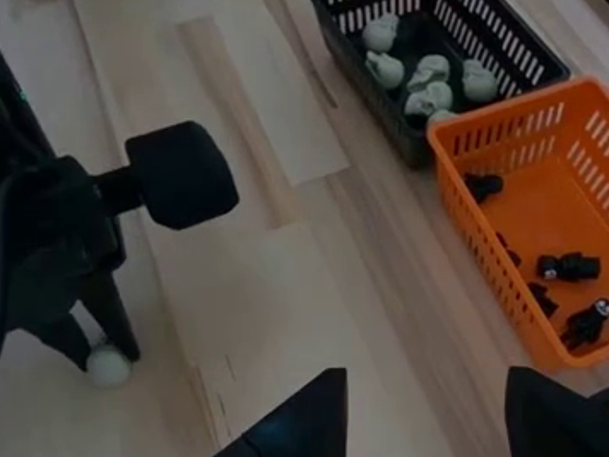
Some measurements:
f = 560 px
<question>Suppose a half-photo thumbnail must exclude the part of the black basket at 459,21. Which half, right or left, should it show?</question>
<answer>left</answer>
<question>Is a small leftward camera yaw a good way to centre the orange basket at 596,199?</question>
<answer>no</answer>
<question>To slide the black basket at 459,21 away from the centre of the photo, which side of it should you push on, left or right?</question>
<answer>left</answer>
